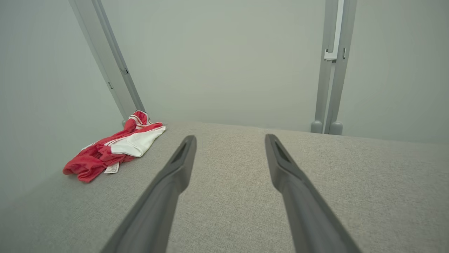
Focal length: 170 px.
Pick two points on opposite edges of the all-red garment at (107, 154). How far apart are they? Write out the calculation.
Real size ≈ 22.9 cm
Edge pixels: (77, 177), (152, 123)
Size in pixels = sqrt((152 - 77)^2 + (177 - 123)^2) = 92 px
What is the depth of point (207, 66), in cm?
76.2
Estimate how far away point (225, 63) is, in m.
0.720
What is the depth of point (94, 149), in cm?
40.4
